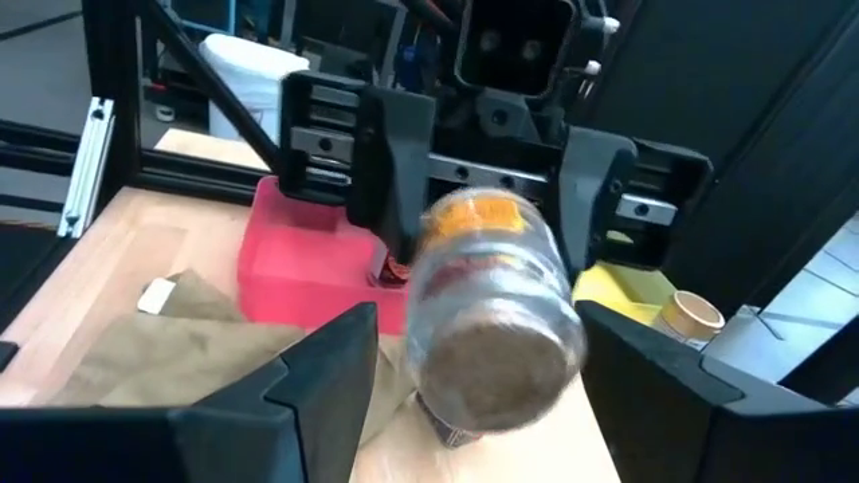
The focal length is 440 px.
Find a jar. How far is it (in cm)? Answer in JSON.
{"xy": [493, 326], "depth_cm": 8.2}
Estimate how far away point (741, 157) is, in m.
1.337
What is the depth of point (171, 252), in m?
0.464
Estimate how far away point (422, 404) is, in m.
0.406
